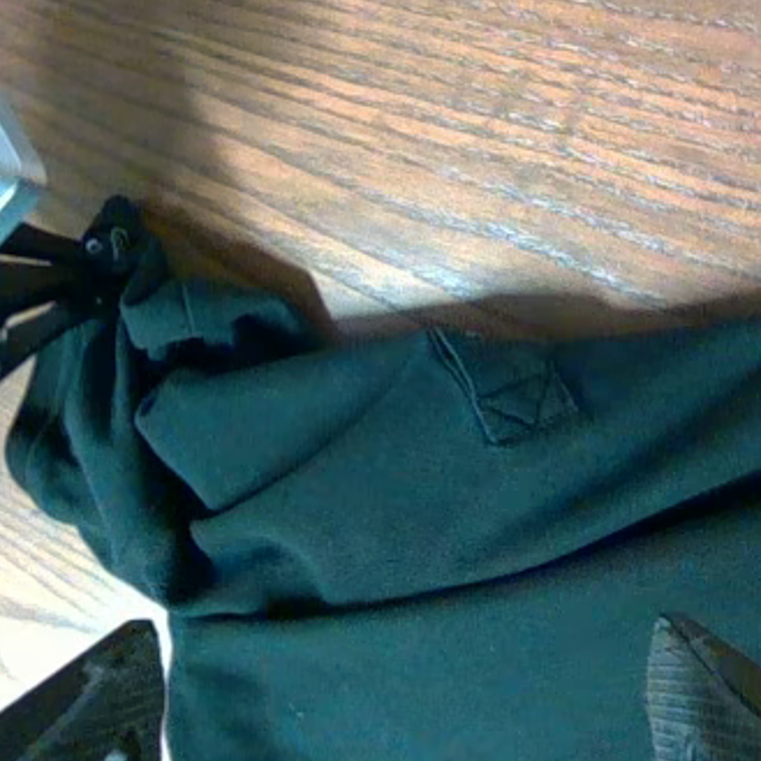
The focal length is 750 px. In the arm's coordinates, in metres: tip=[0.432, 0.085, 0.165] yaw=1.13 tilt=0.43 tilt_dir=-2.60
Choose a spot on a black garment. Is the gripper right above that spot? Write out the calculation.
Black garment: at (415, 514)
Going straight down, the gripper lands at: (565, 446)
Gap right in the image ≈ -0.044 m
Gap up in the image ≈ -0.025 m
Image right, in the arm's axes = (cos(yaw), sin(yaw)) = (cos(1.13), sin(1.13)) = (0.427, 0.904)
Image up, in the arm's axes = (-sin(yaw), cos(yaw)) = (-0.904, 0.427)
Move = gap right × image right + gap up × image up = -0.044 × (0.427, 0.904) + (-0.025) × (-0.904, 0.427) = (0.004, -0.050) m
Target = tip + move = (0.432, 0.085) + (0.004, -0.050) = (0.436, 0.035) m
Length of the move = √(0.004² + (-0.050)²) = 0.050 m
Lined up (within 0.02 m)? 0.050 ≥ 0.02, so no
